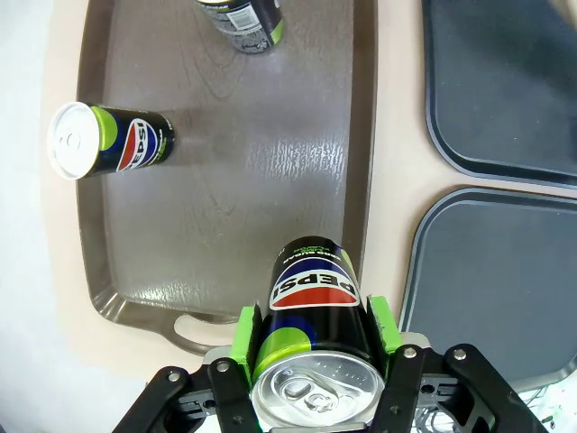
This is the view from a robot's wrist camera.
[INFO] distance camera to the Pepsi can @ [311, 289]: 0.144 m.
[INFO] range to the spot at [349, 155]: 0.281 m.
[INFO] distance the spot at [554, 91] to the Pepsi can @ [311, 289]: 0.341 m.
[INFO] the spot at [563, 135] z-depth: 0.257 m.
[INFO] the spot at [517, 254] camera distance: 0.293 m.
